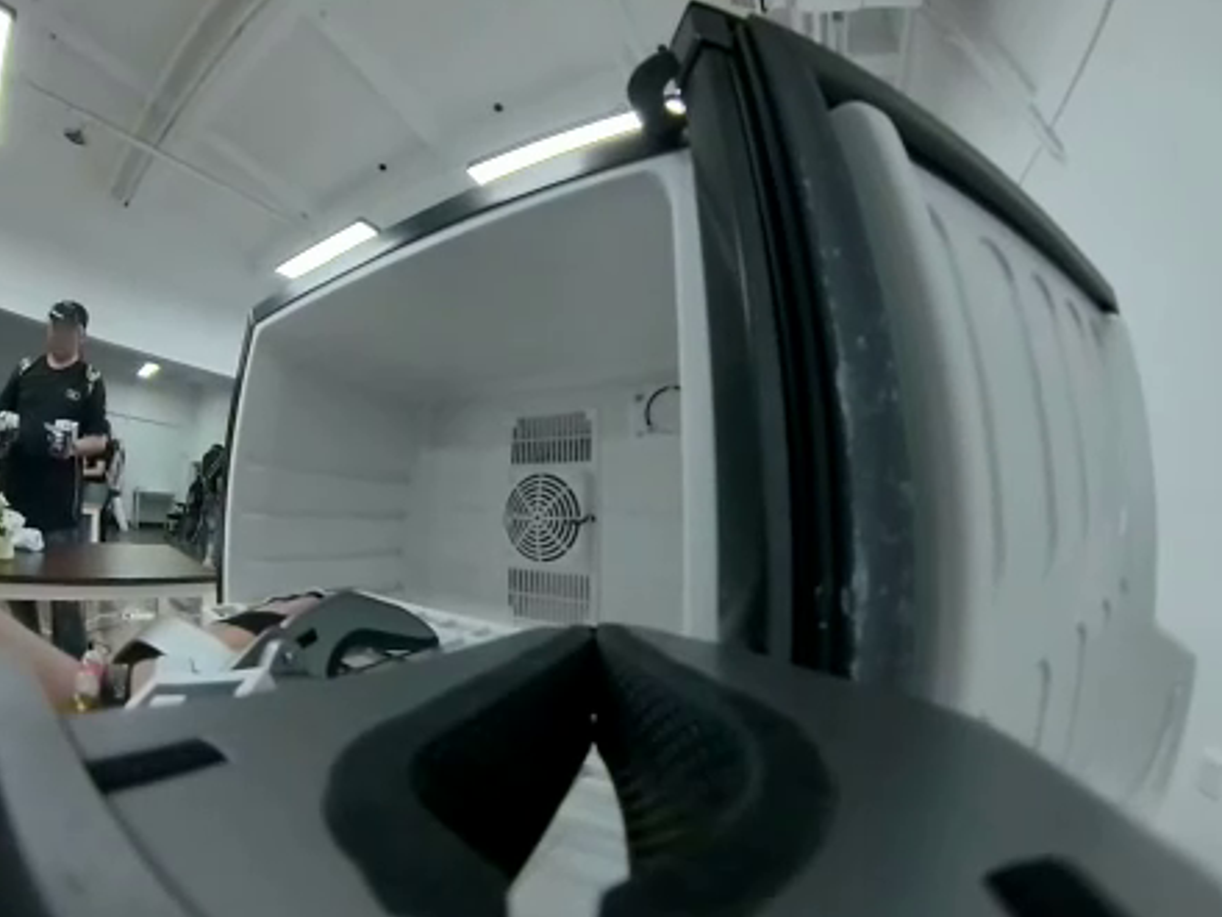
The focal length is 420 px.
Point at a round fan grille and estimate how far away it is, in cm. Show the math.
Location: (545, 521)
Edges: (513, 489), (570, 546)
Apparent span = √((570 − 513)² + (546 − 489)²) = 81 px
Physical span ≈ 7.8 cm
Distance from the camera = focal length × physical span ÷ apparent span = 420 × 7.8 ÷ 81 = 40.4 cm
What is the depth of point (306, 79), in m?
1.868
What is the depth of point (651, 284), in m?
0.233
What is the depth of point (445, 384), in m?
0.414
